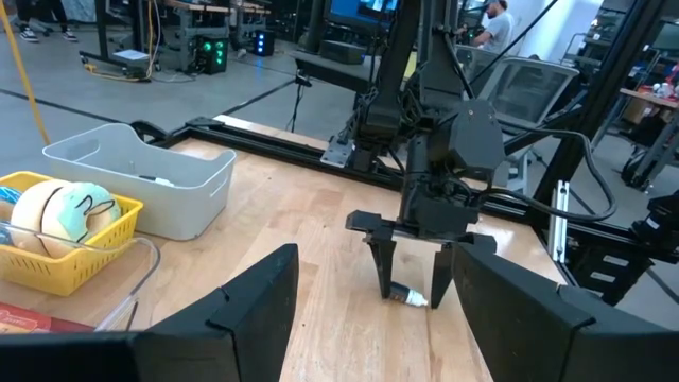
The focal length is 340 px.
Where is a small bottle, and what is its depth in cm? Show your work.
Position in the image: (404, 295)
Edges: (390, 289), (428, 302)
Apparent size = √((428 - 390)² + (302 - 289)²) = 40 px
Physical size ≈ 5.1 cm
Distance = focal length × physical size / apparent size = 340 × 5.1 / 40 = 43.3 cm
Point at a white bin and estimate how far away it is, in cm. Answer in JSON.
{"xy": [102, 157], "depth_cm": 48.6}
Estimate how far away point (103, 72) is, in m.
3.626
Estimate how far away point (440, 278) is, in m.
0.422
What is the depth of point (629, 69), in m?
0.538
